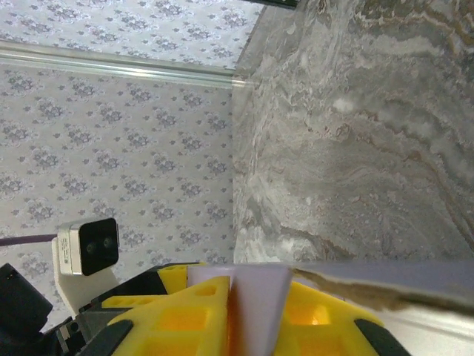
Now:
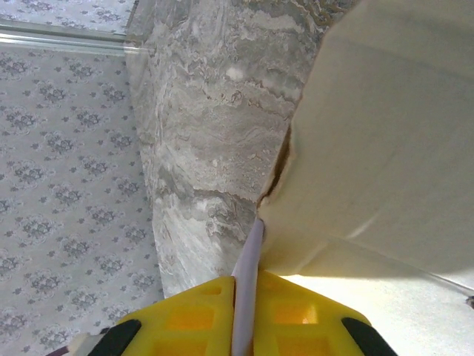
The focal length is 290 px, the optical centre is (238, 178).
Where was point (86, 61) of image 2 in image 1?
[197, 92]
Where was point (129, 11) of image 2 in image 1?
[242, 48]
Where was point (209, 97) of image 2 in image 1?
[310, 129]
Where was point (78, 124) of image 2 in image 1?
[182, 147]
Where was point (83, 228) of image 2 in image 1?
[170, 245]
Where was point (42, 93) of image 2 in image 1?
[158, 119]
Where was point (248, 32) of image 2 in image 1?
[365, 59]
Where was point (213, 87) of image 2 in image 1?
[316, 119]
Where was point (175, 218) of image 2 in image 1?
[257, 252]
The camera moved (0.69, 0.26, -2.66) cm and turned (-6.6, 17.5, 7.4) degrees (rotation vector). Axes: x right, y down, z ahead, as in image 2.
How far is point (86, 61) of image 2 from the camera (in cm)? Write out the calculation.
In image 1: (197, 92)
Lens distortion: small
With the camera's turn undone = (197, 92) rotated by (6.6, -17.5, -7.4) degrees = (80, 56)
Parallax in x = 80 - 86 = -6 px, too small to triangulate
Estimated depth ≈ 68.8 cm
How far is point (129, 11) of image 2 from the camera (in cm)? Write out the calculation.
In image 1: (242, 48)
Lens distortion: small
With the camera's turn undone = (242, 48) rotated by (6.6, -17.5, -7.4) degrees = (127, 3)
Parallax in y = 3 - 11 = -8 px, too small to triangulate
Estimated depth ≈ 61.8 cm
